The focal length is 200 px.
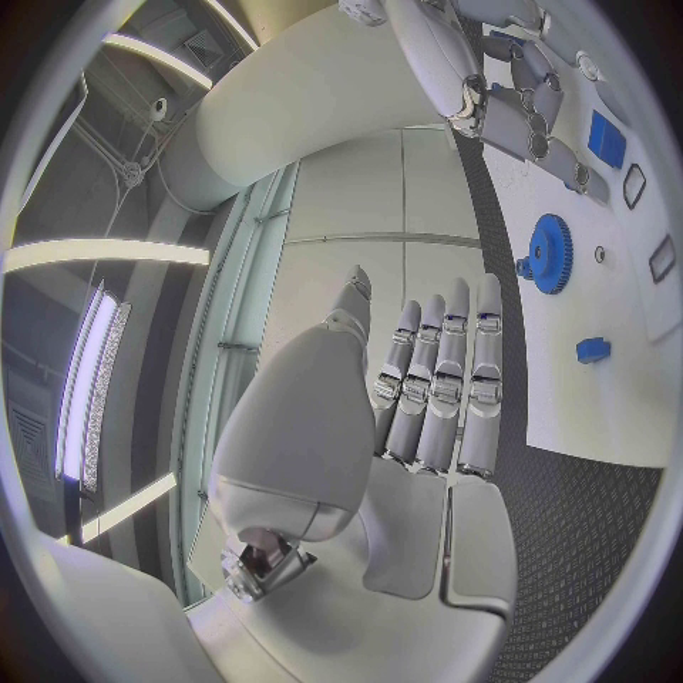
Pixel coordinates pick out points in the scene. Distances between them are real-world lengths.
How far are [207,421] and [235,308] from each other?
3.208 feet

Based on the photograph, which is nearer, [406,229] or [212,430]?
[406,229]

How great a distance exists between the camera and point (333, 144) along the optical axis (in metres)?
1.14

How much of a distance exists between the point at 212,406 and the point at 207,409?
0.07 m

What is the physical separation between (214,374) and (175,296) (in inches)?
28.31

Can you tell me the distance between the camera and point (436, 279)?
951mm

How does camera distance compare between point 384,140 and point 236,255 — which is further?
point 236,255

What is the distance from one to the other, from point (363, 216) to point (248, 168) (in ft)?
3.33

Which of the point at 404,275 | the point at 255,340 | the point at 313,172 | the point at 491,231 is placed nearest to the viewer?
the point at 491,231

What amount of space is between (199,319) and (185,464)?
3.649 ft

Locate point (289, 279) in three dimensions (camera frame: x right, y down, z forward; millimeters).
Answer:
(-367, -353, 1212)

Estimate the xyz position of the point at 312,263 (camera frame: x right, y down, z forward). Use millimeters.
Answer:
(-209, -422, 1177)

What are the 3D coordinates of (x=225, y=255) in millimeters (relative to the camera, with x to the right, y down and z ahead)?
(-1168, -712, 1590)

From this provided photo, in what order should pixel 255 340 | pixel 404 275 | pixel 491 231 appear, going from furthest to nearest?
1. pixel 255 340
2. pixel 404 275
3. pixel 491 231

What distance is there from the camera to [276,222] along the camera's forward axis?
181.2 centimetres

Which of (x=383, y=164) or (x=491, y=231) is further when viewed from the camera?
(x=383, y=164)

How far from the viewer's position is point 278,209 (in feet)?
6.04

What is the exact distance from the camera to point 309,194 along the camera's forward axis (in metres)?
1.27

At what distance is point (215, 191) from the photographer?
1.27 m

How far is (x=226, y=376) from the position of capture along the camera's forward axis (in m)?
1.69

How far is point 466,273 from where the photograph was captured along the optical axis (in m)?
0.90

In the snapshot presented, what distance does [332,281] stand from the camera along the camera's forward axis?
1119 mm

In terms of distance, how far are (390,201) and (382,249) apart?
0.30 meters
